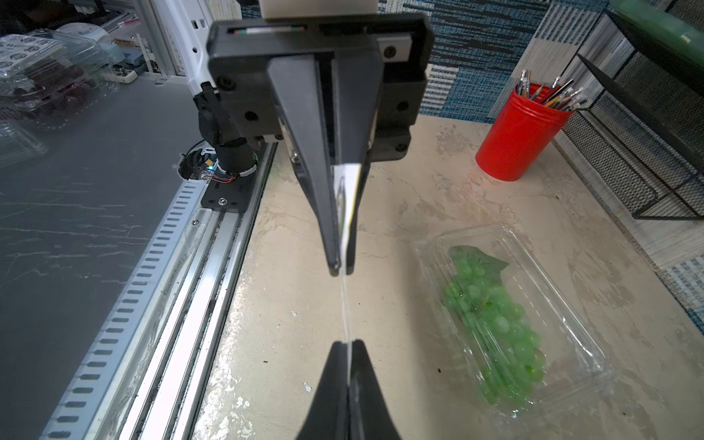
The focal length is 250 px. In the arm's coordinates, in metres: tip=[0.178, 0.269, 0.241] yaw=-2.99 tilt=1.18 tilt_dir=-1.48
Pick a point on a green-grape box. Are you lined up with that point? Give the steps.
Green-grape box: pixel (539, 365)
Where the gripper would land, going straight down: (317, 415)
Error right in the image ~ 0.246 m
Error up in the image ~ 0.043 m
Image right, in the arm's axes = (cos(yaw), sin(yaw)) = (cos(-2.99), sin(-2.99)) = (-0.989, -0.151)
Image up, in the arm's axes = (-sin(yaw), cos(yaw)) = (0.151, -0.989)
Move = error right * image right + error up * image up = 0.246 * (-0.989, -0.151) + 0.043 * (0.151, -0.989) = (-0.237, -0.080) m
Target = tip + move = (0.178, 0.269) + (-0.237, -0.080) = (-0.059, 0.189) m
Distance to move = sqrt((-0.237)**2 + (-0.080)**2) = 0.250 m
Lined up (within 0.02 m)? 0.250 >= 0.02, so no
